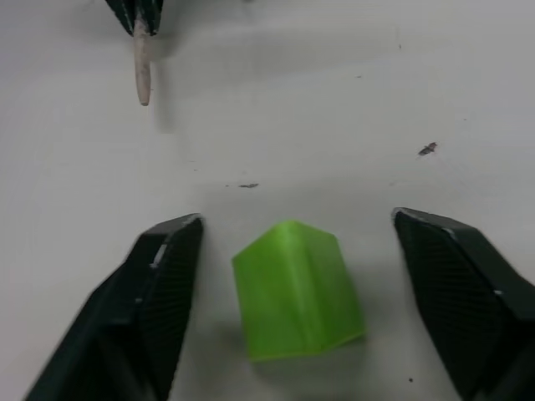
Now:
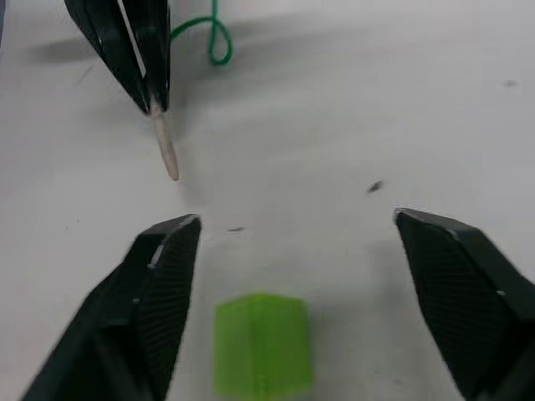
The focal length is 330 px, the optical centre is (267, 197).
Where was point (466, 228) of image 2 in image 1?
on the gripper
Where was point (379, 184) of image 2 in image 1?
[433, 146]
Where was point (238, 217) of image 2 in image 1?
[255, 170]
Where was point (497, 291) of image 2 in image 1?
on the gripper
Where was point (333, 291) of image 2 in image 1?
[365, 269]
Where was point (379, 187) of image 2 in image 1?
[432, 150]
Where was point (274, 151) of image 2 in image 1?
[305, 97]
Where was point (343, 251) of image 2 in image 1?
[382, 221]
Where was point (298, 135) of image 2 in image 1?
[336, 80]
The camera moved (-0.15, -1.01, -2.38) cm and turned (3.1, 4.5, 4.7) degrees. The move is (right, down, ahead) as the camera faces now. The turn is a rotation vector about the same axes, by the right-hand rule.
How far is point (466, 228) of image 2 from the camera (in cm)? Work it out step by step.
Same point in image 1: it moves with the camera, so can't triangulate
Depth: about 7.4 cm
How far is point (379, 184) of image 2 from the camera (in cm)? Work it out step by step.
Same point in image 1: (433, 146)
Lens distortion: small
Without the rotation = (433, 146) rotated by (-3.1, -4.5, -4.7) degrees = (397, 154)
Shift in y = 154 - 184 = -30 px
Pixels from centre = 154 - 197 = -43 px
Depth = (focal length * move down - pixels from centre * move ahead) / shift = (330 * (-1.01) - (-43) * (-2.38)) / (-30) = (-333.3 - 102.34) / (-30) = -435.64 / (-30) = 14.5 cm
